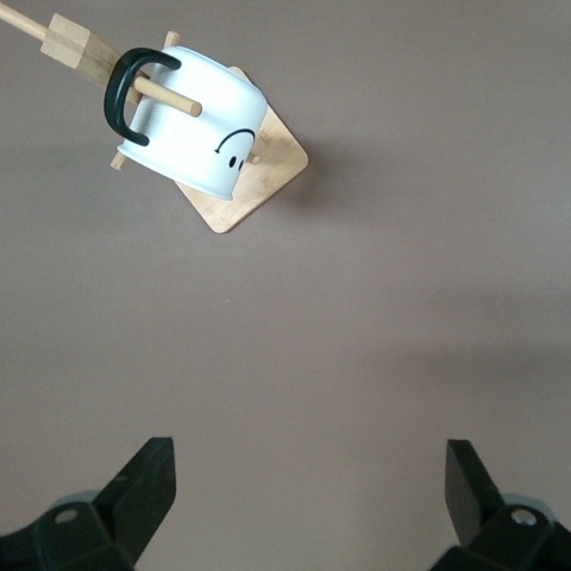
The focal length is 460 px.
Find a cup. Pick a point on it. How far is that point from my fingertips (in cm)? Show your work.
Where the fingertips would meet: pixel (310, 464), depth ≈ 16.4 cm
Cup: pixel (201, 151), depth ≈ 33.3 cm
Ahead = object depth − fingertip depth = 33.3 − 16.4 = 16.9 cm
Right of the fingertips ≈ -8.9 cm
Down from the fingertips ≈ -16.3 cm
Straight-line distance = √(ahead² + right² + down²) = √(16.9² + (-8.9)² + (-16.3)²) = 25.1 cm
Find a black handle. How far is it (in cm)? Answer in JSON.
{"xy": [136, 58], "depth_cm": 29.2}
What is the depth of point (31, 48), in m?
0.618
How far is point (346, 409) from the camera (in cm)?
63.6
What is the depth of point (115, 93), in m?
0.293
